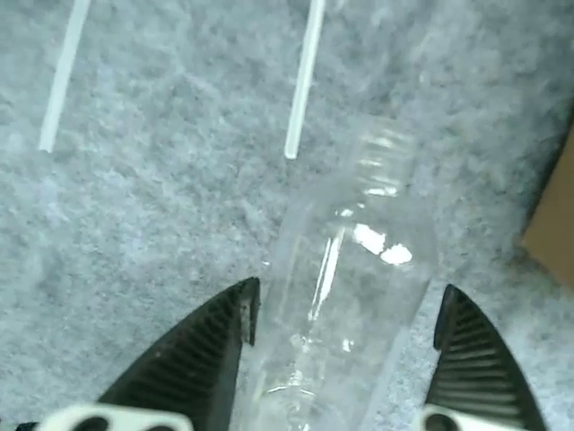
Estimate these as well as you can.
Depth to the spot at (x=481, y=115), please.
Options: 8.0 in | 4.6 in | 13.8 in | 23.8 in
4.6 in
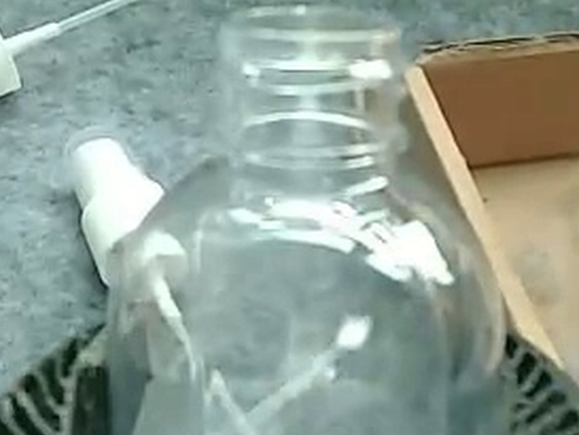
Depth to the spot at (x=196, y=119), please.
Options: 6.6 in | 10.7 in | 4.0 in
10.7 in
